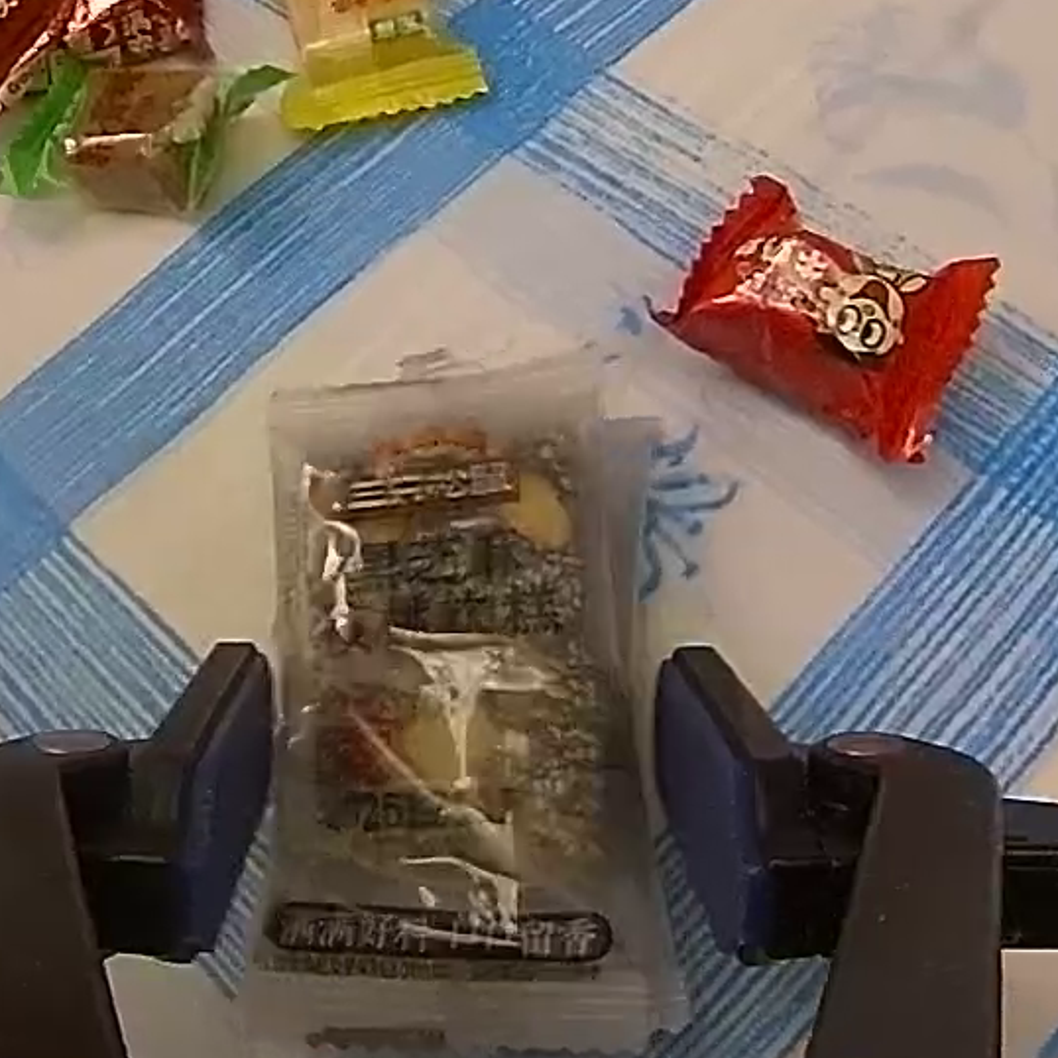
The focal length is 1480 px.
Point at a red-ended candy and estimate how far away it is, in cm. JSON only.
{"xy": [854, 339], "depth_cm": 18.0}
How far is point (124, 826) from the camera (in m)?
0.092
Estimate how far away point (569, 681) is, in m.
0.138
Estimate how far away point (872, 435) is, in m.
0.183
